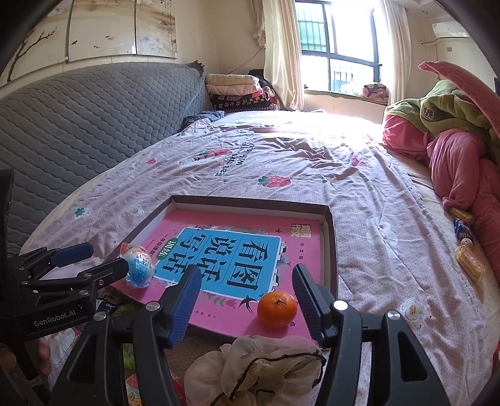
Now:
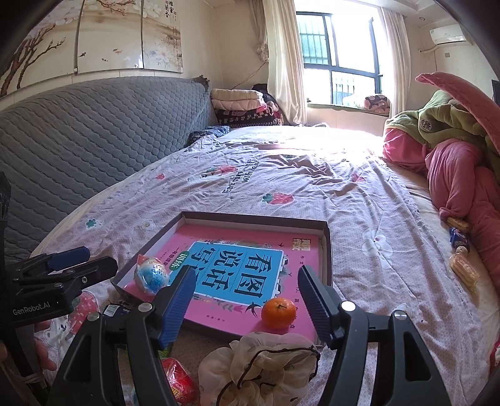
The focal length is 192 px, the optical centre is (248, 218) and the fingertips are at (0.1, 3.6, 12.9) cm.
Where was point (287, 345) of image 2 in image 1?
[288, 350]
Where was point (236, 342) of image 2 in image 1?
[228, 346]
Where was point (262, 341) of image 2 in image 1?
[258, 344]
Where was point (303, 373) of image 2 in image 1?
[306, 381]
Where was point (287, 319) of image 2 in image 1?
[286, 317]
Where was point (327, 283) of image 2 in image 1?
[331, 273]
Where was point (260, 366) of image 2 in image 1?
[256, 374]
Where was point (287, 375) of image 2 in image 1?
[287, 384]
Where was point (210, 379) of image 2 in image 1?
[198, 390]
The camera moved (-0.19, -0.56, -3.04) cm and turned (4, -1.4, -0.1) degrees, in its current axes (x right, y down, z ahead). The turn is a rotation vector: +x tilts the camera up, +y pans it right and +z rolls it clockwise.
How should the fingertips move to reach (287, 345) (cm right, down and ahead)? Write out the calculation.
Match in image 1: (288, 350)
Lens distortion: large, but it mostly cancels out here
Without the rotation = (288, 350) rotated by (-4, 1.4, 0.1) degrees = (295, 372)
Shift in y = 372 − 345 = 27 px
Pixels from centre = 372 − 218 = 154 px
Depth = (focal length × move down − pixels from centre × move ahead) / shift = (192 × (-0.56) − 154 × (-3.04)) / 27 = (-107.52 − (-468.16)) / 27 = 360.64 / 27 = 13.4 cm
Right of the camera ≈ 3.3 cm
Down from the camera ≈ 10.7 cm
From the fingertips = (right, down, depth) − fingertips = (3.3, 10.7, 13.4) − (0.1, 3.6, 12.9) = (3.2, 7.1, 0.5) cm
Between the fingers? no
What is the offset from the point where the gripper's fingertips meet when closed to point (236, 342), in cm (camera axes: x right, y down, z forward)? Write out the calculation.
Match in image 1: (228, 346)
Lens distortion: large, but it mostly cancels out here
Without the rotation = (228, 346) rotated by (-4, 1.4, 0.1) degrees = (232, 366)
Shift in y = 366 − 342 = 24 px
Pixels from centre = 366 − 218 = 148 px
Depth = (focal length × move down − pixels from centre × move ahead) / shift = (192 × (-0.56) − 148 × (-3.04)) / 24 = (-107.52 − (-449.92)) / 24 = 342.4 / 24 = 14.3 cm
Right of the camera ≈ -1.0 cm
Down from the camera ≈ 10.9 cm
From the fingertips = (right, down, depth) − fingertips = (-1.0, 10.9, 14.3) − (0.1, 3.6, 12.9) = (-1.1, 7.3, 1.4) cm
Between the fingers? no
